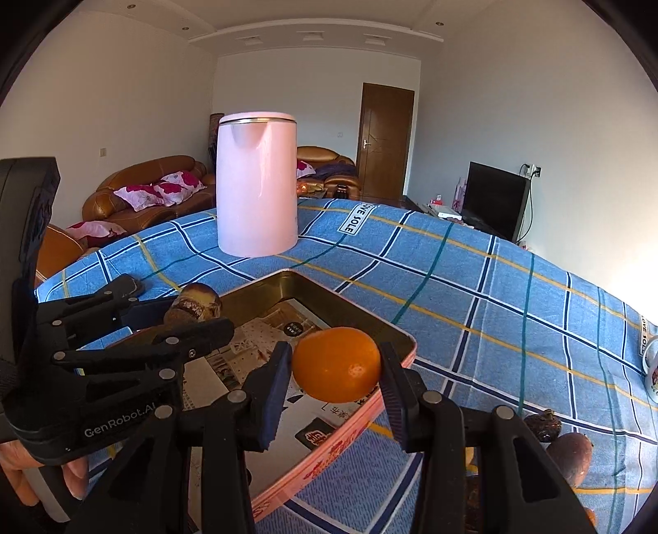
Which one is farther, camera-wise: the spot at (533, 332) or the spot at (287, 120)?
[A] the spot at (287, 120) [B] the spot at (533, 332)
[A]
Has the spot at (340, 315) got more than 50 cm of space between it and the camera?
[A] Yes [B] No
[B]
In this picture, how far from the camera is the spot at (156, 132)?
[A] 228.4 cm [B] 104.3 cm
[A]
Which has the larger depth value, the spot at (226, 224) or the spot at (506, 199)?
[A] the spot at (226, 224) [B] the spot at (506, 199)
[B]
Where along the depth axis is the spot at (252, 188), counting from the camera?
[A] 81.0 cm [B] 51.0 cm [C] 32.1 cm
[C]
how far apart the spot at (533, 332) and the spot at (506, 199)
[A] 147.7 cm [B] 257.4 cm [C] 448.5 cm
[A]
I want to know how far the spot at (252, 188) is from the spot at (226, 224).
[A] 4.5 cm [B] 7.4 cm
[B]
